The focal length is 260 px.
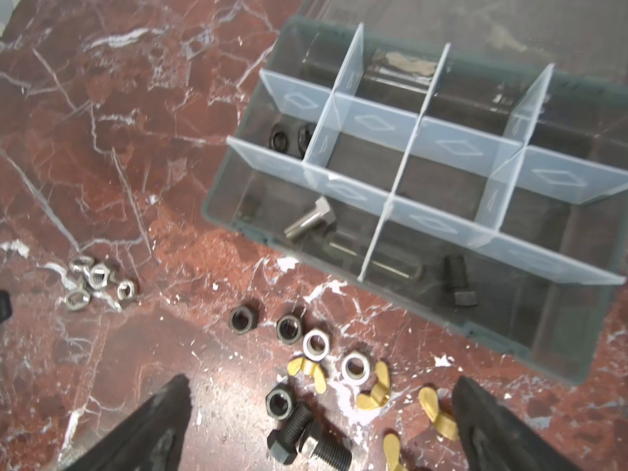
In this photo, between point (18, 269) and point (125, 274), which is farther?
point (18, 269)

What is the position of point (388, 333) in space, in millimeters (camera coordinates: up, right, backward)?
(-81, 65, -231)

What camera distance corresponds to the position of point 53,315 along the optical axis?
0.988 feet

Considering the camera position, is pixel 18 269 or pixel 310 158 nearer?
pixel 310 158

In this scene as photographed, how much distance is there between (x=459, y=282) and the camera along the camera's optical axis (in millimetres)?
210

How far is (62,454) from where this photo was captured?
269 mm

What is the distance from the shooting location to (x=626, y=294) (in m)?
0.203

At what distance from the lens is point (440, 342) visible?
0.222m

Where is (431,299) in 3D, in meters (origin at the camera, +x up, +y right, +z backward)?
(-0.052, 0.102, -0.228)

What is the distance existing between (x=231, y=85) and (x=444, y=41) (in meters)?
0.234

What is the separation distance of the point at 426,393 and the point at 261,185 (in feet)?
0.761

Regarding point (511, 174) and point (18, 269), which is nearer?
point (511, 174)

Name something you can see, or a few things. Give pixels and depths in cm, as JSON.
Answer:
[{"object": "brass wing nuts", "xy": [375, 393], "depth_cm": 21.3}]

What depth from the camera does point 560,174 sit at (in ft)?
0.629

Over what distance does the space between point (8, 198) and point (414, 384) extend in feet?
1.706

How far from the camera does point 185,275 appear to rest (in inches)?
10.99

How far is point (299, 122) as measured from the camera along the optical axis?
282mm

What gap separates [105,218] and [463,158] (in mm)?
381
